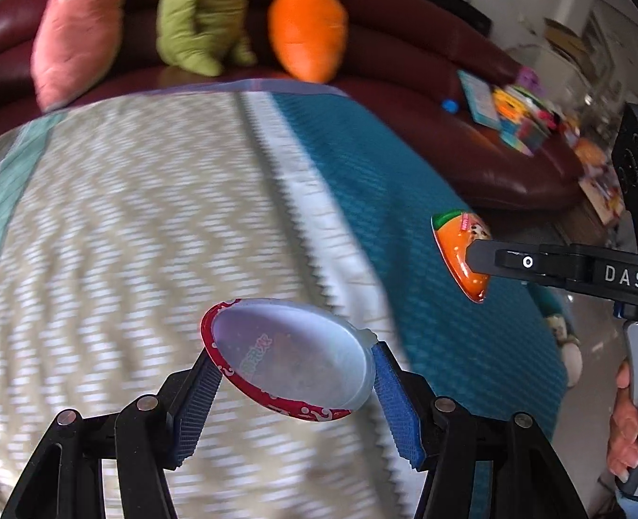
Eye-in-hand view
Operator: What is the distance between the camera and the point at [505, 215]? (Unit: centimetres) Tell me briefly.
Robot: Approximately 97.8 cm.
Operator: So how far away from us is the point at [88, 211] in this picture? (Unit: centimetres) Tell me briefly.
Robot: The depth is 19.9 cm.
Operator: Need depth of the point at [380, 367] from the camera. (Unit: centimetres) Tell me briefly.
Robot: Approximately 9.9 cm.
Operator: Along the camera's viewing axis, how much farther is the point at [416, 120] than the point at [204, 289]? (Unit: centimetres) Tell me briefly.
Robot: Roughly 52.3 cm.
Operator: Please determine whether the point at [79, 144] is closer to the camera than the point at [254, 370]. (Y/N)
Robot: N
